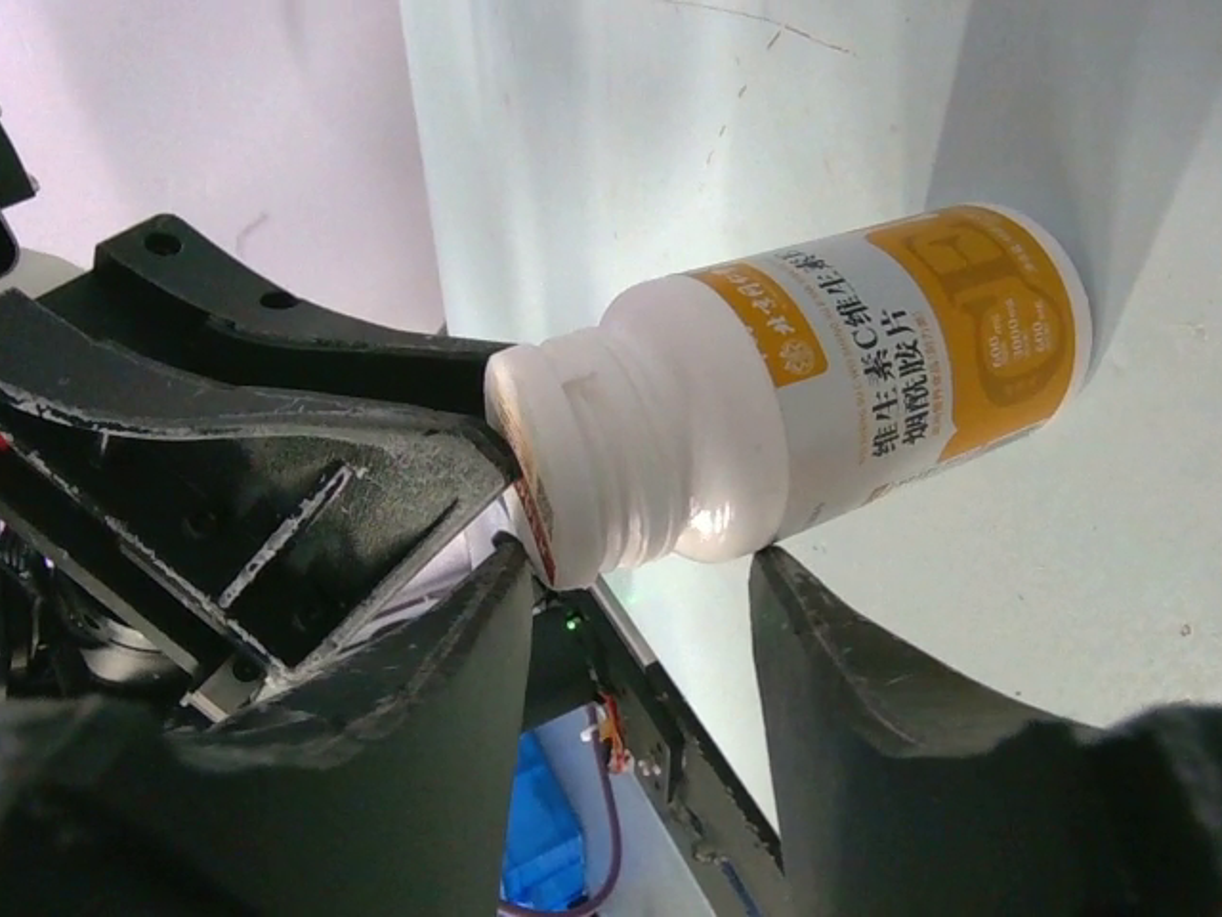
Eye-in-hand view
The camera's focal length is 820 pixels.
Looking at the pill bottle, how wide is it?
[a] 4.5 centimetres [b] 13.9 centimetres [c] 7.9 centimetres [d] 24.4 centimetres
a
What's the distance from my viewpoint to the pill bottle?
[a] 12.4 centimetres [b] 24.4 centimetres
a
